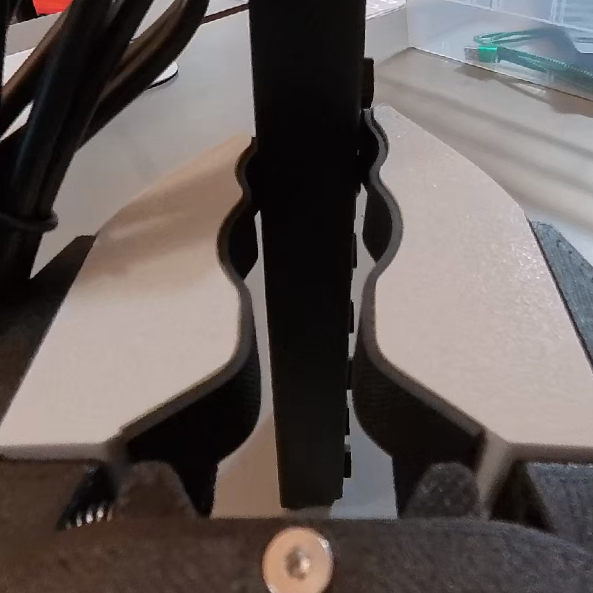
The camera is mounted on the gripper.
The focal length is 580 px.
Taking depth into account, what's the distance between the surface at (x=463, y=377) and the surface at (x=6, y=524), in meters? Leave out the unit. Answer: 0.051
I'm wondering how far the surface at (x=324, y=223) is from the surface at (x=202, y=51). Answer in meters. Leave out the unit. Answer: 0.448
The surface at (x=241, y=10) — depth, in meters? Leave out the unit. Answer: 0.590
